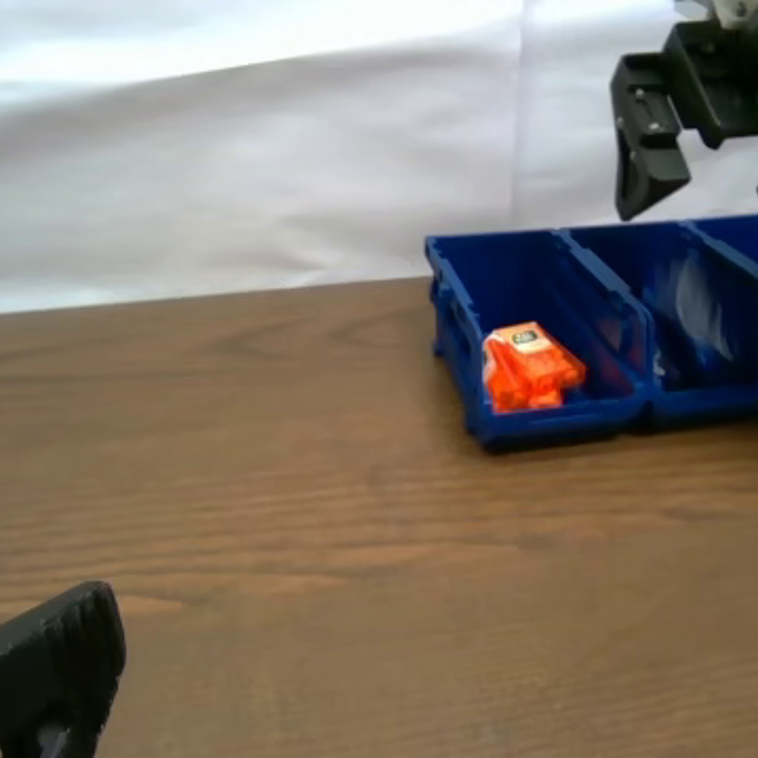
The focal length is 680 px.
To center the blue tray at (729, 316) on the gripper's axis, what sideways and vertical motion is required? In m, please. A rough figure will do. The in-plane displacement from the gripper axis to the blue tray at (729, 316) amounts to 0.17 m right and 0.09 m down.
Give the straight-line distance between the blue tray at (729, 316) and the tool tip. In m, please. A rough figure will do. About 0.41 m from the blue tray at (729, 316).
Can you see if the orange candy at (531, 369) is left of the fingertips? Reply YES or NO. NO.
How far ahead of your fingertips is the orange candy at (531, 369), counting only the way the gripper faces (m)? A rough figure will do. Around 0.30 m forward.
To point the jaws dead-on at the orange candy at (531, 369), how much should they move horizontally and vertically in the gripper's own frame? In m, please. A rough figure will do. Move the gripper 0.04 m right and 0.10 m down.
